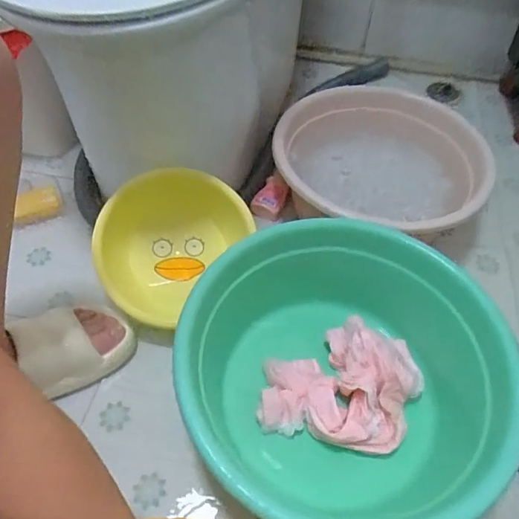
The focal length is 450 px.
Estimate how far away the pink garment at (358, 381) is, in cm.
61.0
